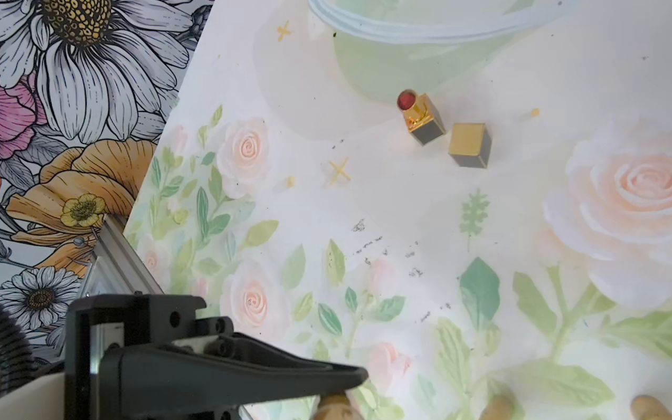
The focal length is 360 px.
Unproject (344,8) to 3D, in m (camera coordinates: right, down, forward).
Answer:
(0.009, -0.199, 0.395)

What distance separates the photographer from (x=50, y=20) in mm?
448

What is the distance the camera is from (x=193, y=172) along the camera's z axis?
1.629 ft

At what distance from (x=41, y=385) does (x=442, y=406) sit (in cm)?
27.5

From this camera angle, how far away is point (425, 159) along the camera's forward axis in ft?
1.065

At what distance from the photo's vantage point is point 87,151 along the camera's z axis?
0.543m

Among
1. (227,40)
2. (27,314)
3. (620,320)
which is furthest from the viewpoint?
(27,314)

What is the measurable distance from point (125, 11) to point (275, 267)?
0.391 metres

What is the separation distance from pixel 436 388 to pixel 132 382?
25.0cm

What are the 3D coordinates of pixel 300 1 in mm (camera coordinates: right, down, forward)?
(-41, -224, 430)

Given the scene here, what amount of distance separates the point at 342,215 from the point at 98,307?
25.3 cm

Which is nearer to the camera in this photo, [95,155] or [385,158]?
[385,158]

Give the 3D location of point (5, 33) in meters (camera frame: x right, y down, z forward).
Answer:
(-0.382, -0.189, 0.425)

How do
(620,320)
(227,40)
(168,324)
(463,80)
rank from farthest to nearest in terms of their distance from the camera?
1. (227,40)
2. (463,80)
3. (620,320)
4. (168,324)

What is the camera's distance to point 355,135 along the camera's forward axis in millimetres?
368

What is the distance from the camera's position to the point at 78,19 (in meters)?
0.467

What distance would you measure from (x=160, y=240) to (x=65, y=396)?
1.419ft

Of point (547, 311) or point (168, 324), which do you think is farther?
point (547, 311)

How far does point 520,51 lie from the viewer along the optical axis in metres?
0.295

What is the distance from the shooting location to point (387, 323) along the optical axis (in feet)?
1.056

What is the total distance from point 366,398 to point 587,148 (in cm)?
26.5

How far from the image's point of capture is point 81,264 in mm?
615

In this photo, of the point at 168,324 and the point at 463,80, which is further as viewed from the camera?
the point at 463,80
